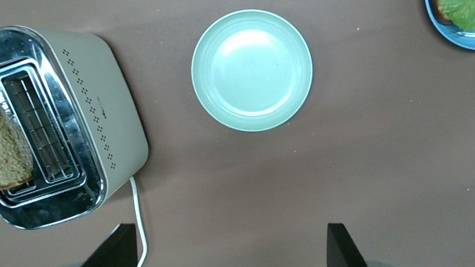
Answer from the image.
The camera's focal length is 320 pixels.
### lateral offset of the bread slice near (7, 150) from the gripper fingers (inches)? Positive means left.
11.7

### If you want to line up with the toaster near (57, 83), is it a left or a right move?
left

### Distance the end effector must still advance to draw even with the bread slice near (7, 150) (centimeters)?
23.3

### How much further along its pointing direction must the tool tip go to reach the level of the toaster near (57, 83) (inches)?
8.8

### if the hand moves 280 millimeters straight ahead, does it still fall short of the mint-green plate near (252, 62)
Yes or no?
yes

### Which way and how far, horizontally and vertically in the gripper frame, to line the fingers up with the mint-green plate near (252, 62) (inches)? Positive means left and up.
-0.3, 4.1

